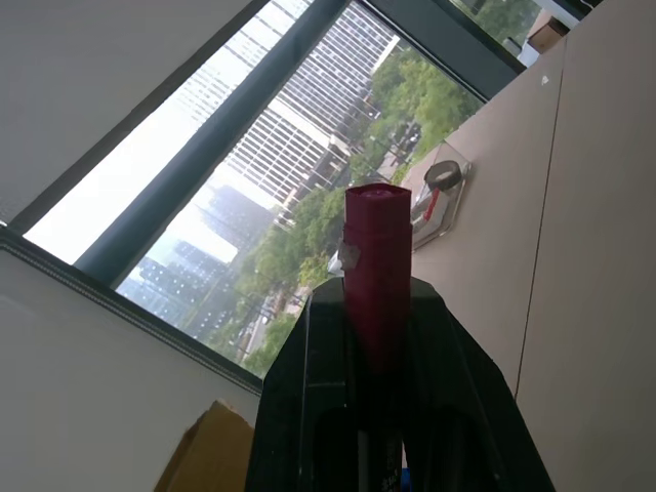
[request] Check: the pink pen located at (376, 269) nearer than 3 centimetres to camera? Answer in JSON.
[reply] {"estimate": false}
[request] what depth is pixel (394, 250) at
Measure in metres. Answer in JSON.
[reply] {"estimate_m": 0.065}
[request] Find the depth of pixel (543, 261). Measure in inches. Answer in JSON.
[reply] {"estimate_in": 11.5}
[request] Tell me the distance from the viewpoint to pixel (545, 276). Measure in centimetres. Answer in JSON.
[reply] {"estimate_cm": 28.1}
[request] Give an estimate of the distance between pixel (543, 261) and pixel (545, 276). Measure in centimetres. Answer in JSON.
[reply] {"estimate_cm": 1.5}
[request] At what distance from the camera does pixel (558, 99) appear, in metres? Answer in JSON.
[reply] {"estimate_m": 0.434}
